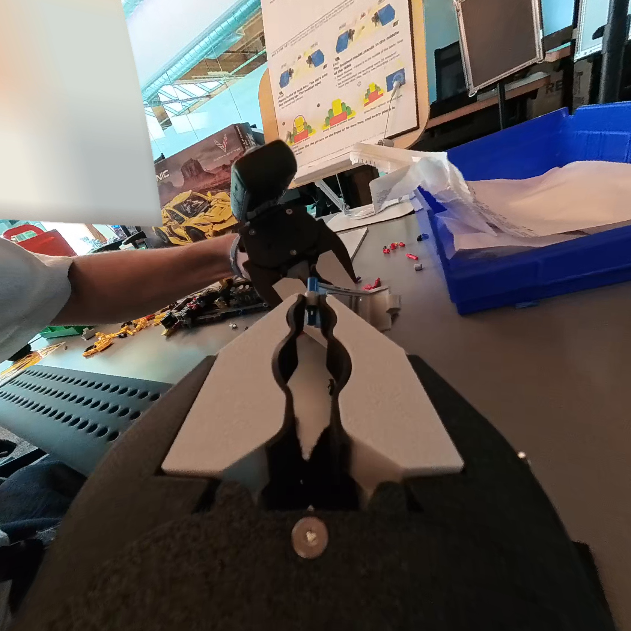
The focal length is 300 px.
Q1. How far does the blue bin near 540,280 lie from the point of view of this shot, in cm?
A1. Approx. 23.7 cm.

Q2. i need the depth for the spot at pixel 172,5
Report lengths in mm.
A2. Approx. 3644 mm.

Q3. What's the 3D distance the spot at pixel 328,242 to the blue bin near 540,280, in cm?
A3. Approx. 17.6 cm.

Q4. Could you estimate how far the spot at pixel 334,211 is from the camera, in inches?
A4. Approx. 88.2 in.

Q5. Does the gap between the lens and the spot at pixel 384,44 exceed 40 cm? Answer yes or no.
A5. Yes.

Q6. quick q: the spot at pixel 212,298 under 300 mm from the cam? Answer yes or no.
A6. No.

